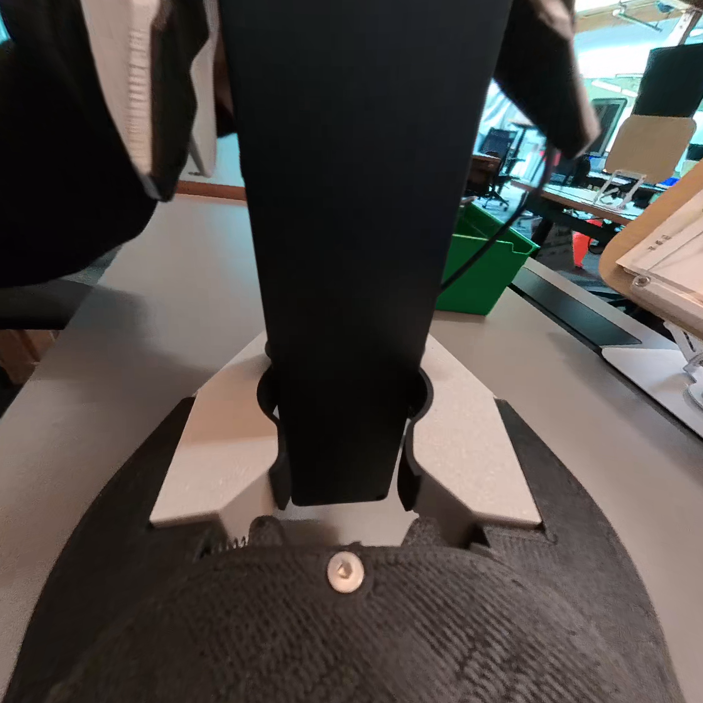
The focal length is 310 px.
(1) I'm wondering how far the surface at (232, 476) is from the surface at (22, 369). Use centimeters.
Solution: about 103.2 cm
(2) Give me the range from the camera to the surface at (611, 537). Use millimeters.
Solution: about 59 mm
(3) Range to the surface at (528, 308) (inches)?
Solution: about 18.8 in
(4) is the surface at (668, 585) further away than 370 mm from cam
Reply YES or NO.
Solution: NO
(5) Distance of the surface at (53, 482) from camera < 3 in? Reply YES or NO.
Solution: NO
